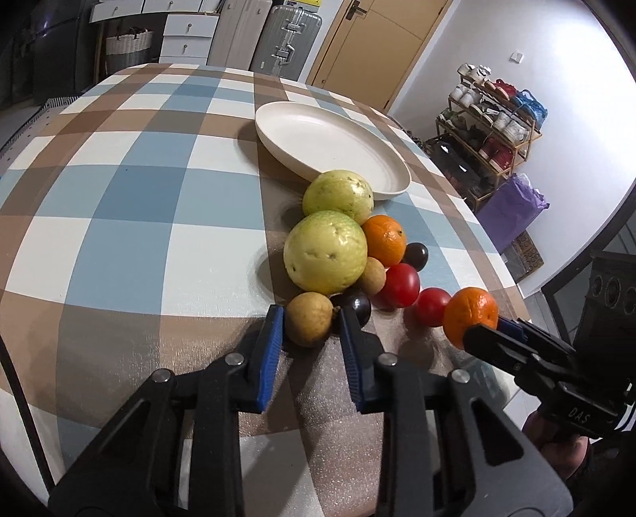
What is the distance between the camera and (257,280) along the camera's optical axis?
16.7 centimetres

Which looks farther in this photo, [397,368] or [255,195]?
[255,195]

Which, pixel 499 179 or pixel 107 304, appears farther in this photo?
pixel 499 179

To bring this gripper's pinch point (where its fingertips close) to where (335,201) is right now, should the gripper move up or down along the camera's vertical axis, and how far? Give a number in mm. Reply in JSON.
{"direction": "up", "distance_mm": 71}

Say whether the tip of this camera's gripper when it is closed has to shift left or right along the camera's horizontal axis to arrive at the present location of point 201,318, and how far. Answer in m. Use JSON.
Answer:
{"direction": "left", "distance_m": 0.067}

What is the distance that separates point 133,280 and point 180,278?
0.034 m

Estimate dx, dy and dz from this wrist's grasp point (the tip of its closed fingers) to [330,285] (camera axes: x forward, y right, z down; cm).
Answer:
(1.8, 1.2, -1.3)

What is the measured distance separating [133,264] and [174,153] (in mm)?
141

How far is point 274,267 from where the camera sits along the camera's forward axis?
18.0cm

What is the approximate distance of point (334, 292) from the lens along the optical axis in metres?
0.158

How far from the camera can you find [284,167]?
26.8 centimetres

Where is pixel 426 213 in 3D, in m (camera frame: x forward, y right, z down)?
(0.339, 0.175, -0.054)

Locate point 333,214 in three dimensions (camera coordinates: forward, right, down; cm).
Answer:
(15.6, 1.4, -2.2)

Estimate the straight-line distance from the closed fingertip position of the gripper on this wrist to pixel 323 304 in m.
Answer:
0.010

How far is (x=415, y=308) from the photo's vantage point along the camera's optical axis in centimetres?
19.9

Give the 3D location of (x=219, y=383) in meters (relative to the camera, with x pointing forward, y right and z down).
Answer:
(0.064, -0.029, 0.042)

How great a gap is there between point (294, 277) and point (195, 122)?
0.862 feet

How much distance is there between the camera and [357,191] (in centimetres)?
18.4

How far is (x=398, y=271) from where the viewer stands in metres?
0.186

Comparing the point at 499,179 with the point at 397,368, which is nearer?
the point at 397,368

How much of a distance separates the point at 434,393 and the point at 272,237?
16.3cm

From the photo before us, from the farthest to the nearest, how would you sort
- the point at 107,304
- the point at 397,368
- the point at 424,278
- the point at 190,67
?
the point at 190,67
the point at 424,278
the point at 107,304
the point at 397,368

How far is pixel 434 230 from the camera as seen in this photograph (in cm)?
31.6

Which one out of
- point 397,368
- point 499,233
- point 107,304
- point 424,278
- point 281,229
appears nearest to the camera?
point 397,368

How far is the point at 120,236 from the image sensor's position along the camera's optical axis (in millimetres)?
141

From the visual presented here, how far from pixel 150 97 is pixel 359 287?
42.1 centimetres

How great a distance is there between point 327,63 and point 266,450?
10.207ft
